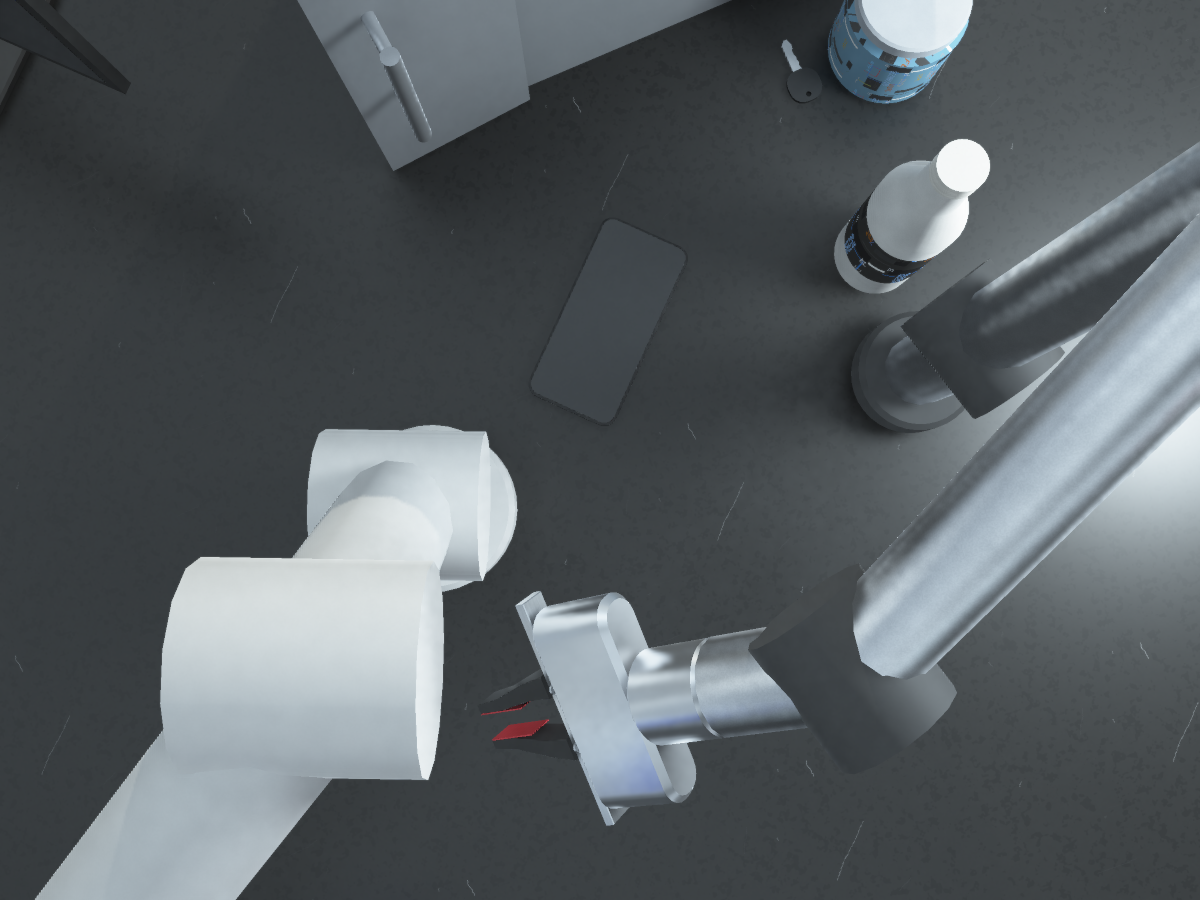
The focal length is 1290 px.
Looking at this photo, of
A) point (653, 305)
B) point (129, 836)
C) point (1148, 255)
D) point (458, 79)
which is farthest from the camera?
point (653, 305)

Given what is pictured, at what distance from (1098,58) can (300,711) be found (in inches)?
30.87

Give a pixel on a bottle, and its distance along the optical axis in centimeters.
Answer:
(910, 218), 78.9 centimeters

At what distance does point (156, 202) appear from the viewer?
3.137 ft

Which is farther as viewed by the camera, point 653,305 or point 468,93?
point 653,305

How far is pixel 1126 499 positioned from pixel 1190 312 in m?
0.517

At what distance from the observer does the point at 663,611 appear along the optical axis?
36.95 inches

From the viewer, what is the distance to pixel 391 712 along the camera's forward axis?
494 millimetres

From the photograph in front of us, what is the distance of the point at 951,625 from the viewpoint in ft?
1.791

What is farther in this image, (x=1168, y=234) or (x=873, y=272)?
(x=873, y=272)

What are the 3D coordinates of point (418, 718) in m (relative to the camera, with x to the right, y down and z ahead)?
(-0.071, 0.104, 0.502)

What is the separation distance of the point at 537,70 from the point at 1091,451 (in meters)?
0.574

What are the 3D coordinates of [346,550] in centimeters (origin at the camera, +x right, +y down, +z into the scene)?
(-11.5, 4.5, 58.3)

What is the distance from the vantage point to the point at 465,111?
91.4cm

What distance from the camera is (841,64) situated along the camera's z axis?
93.5cm

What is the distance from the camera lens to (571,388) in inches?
37.02

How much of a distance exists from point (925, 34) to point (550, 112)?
274mm

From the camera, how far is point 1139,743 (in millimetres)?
934
